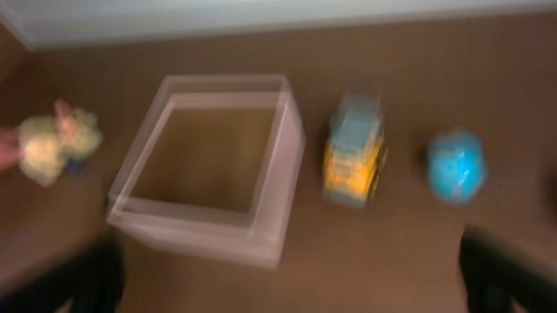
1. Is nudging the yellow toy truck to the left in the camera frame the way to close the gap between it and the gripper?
Yes
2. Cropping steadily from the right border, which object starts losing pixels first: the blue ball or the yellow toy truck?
The blue ball
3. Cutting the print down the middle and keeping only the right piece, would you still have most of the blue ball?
Yes
